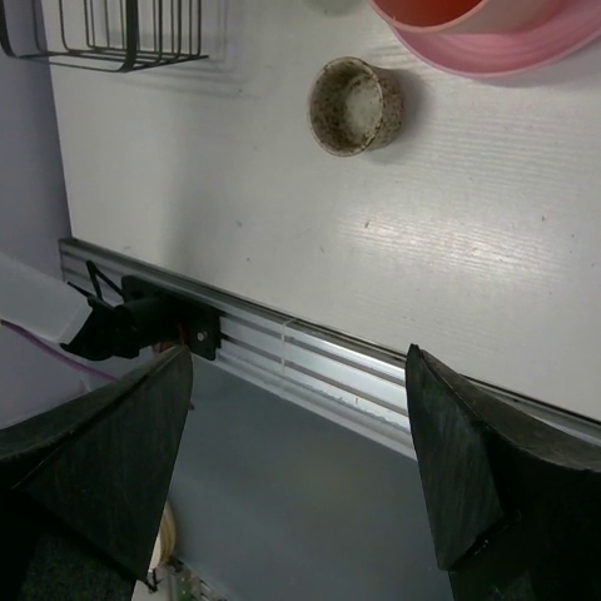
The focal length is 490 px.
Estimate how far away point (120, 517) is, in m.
0.096
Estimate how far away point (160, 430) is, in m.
0.119
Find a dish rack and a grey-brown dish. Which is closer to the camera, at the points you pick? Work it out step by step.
Dish rack: at (105, 25), depth: about 58.9 cm
Grey-brown dish: at (356, 97), depth: about 40.5 cm
Depths: 40.5 < 58.9
Closer to the camera: grey-brown dish
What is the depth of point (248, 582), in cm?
71.0
